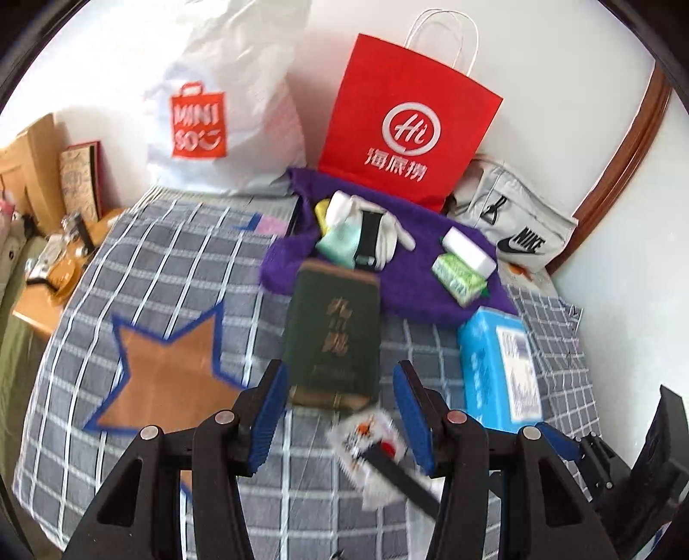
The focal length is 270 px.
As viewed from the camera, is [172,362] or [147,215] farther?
[147,215]

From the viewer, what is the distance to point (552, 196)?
1.608ft

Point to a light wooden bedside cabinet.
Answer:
(39, 310)

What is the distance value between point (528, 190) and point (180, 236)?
577 millimetres

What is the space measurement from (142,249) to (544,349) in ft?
2.09

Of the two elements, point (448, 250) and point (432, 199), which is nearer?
point (448, 250)

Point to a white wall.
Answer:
[560,65]

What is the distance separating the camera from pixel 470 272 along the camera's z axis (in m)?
0.34

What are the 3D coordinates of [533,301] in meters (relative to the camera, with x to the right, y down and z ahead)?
(0.397, 0.004, 0.441)

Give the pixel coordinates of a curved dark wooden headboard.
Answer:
[620, 164]

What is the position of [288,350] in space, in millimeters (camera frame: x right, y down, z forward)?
(-38, 37, 188)

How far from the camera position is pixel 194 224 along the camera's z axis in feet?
0.98

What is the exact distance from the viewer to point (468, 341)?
29.3cm

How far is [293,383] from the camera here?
0.573 feet

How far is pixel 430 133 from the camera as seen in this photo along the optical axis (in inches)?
12.40

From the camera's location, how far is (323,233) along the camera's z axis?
32.4cm

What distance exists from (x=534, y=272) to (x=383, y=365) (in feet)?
1.64

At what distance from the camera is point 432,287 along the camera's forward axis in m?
0.35

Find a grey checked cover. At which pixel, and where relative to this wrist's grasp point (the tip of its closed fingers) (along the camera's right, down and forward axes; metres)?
(181, 259), offset (-0.186, -0.082, 0.138)

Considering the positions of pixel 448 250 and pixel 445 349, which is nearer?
pixel 445 349

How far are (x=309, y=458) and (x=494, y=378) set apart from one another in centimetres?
19.7
